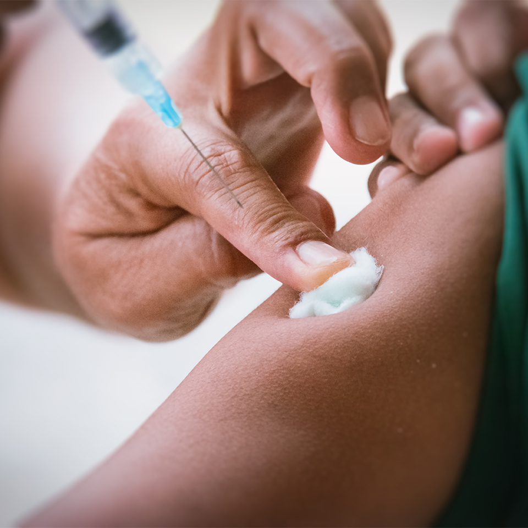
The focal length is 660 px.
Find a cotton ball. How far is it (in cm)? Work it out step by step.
Pixel: (341, 288)
Opposite edges: (292, 318), (382, 266)
Size in the image = √((382 − 292)² + (318 − 266)²) = 104 px
Physical size ≈ 2.7 cm
Distance from the camera = focal length × physical size / size in the image = 660 × 2.7 / 104 = 17.1 cm
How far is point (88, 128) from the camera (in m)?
0.181
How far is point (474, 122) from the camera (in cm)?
20.9
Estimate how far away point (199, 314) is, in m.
0.162
